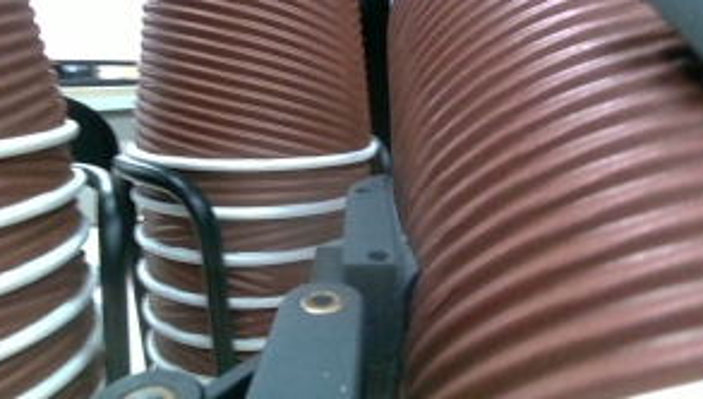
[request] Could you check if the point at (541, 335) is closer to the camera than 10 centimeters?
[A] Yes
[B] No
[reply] A
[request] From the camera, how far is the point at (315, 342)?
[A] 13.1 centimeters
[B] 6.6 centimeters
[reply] B
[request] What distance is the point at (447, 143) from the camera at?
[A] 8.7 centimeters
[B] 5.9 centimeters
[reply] A
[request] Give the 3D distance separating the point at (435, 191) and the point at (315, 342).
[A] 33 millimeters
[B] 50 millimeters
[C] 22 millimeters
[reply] A
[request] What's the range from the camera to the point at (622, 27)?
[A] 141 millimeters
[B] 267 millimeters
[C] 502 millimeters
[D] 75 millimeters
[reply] D
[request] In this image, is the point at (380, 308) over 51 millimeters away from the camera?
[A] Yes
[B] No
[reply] A
